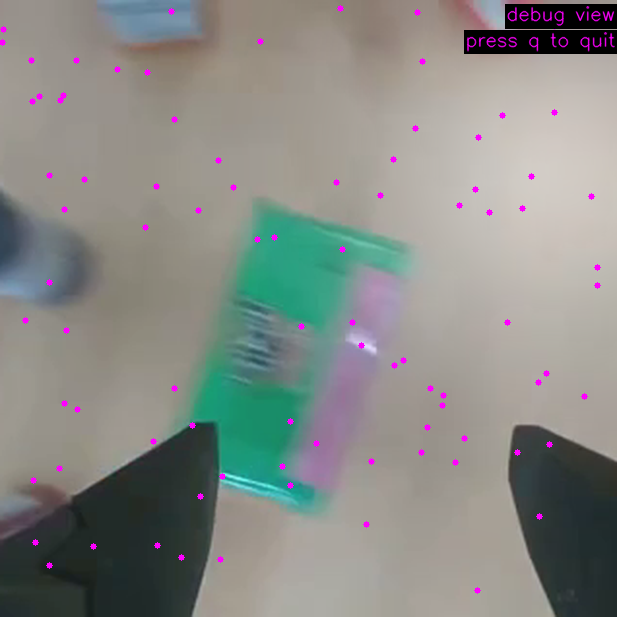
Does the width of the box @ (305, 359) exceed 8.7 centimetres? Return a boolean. False
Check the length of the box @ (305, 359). I'd put the box @ (305, 359) at 6.9 centimetres.
